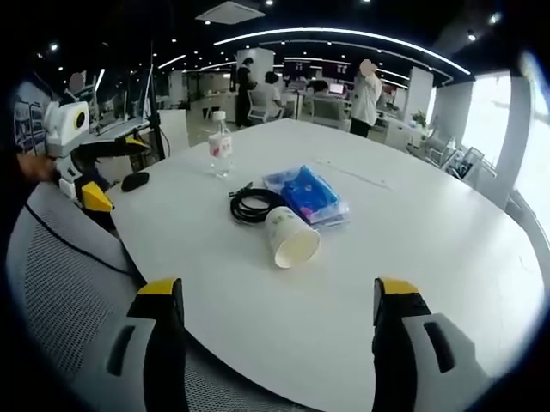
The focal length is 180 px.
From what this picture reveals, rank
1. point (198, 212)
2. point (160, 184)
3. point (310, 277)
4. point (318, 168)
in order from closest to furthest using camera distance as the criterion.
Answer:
point (310, 277)
point (198, 212)
point (160, 184)
point (318, 168)

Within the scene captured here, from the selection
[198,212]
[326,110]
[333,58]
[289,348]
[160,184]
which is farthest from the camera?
[333,58]

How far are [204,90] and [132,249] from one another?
18.781ft

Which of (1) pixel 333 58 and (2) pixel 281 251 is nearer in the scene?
(2) pixel 281 251

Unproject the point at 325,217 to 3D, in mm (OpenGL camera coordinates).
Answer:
(90, -29, -338)

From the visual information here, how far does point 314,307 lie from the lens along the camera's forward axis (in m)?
0.213

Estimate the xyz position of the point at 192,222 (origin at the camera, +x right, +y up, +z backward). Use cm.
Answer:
(-16.9, -4.1, -33.4)

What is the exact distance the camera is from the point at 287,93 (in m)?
3.214

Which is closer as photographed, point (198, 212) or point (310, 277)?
point (310, 277)

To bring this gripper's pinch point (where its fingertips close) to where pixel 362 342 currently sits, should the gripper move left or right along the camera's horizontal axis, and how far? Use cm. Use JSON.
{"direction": "right", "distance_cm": 9.8}

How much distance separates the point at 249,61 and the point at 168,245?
381.5 cm

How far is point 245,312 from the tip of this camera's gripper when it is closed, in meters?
0.129

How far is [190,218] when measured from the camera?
13.50 inches

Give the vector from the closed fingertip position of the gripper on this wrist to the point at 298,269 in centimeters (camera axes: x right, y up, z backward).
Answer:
(2.1, -4.8, -13.7)

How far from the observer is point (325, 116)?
2196 mm

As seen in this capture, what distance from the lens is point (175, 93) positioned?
405.9 cm

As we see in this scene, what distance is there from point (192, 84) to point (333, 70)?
4.141 m

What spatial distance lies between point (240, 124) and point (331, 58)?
3.508 m

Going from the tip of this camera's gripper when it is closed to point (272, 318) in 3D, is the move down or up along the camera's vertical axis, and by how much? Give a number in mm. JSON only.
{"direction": "down", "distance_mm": 95}

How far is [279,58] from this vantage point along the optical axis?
14.533 ft

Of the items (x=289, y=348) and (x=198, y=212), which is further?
(x=198, y=212)

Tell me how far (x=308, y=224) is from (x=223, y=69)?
6.005m

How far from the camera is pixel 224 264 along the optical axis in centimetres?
26.4

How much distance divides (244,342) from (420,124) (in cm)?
378.2

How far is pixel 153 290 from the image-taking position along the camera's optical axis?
0.251ft

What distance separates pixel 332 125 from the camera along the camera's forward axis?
7.299ft

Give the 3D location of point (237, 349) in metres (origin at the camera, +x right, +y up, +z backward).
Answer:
(-0.048, -0.177, -0.160)
